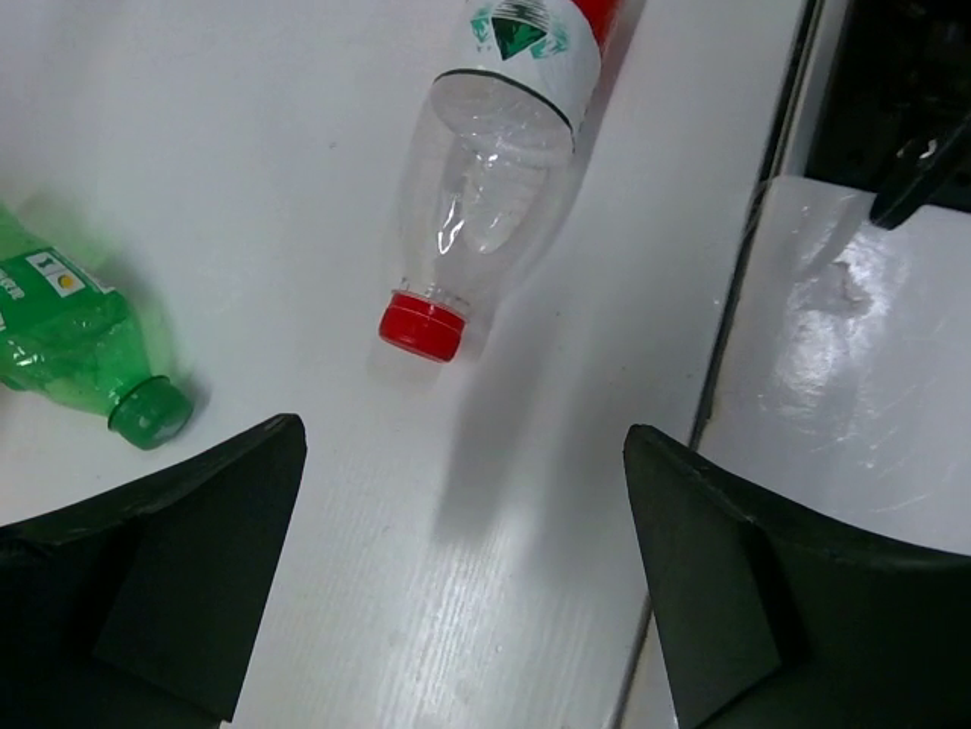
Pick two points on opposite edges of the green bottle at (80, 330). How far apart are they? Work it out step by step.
Physical span ≈ 5.3 cm
Edges: (37, 390), (112, 289)
Span in pixels = sqrt((112 - 37)^2 + (390 - 289)^2) = 126 px
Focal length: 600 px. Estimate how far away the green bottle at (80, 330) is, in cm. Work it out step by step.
Depth = focal length * physical span / span in pixels = 600 * 5.3 / 126 = 25.2 cm
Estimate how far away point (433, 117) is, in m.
0.280
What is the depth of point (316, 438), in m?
0.266
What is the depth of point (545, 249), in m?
0.261
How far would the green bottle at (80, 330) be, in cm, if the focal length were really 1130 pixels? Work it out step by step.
Depth = focal length * physical span / span in pixels = 1130 * 5.3 / 126 = 47.5 cm
